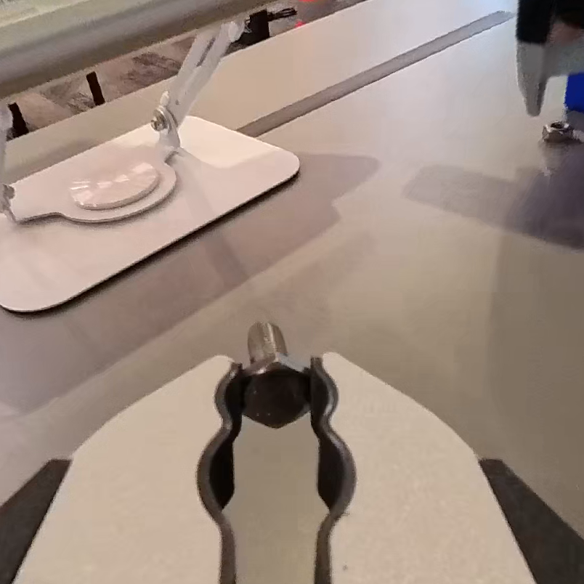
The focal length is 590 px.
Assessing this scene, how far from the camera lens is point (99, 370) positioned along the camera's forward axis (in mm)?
288

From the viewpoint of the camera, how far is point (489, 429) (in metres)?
0.234

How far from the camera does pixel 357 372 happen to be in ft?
0.384

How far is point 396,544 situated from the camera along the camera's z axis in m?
0.074

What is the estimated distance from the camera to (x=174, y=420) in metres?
0.100

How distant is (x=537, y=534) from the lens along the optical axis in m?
0.076

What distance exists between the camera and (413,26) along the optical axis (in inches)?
26.11

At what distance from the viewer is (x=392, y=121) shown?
0.483 m
